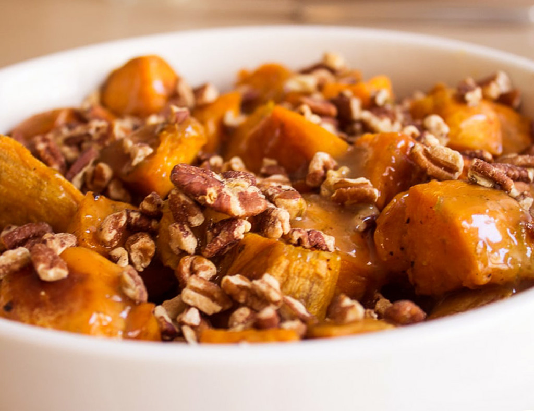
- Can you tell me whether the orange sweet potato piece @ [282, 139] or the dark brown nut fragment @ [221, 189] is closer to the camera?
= dark brown nut fragment
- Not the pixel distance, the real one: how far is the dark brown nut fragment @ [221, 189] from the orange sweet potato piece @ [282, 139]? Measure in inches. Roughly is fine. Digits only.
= 2
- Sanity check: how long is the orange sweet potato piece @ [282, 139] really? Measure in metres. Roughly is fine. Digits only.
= 0.03
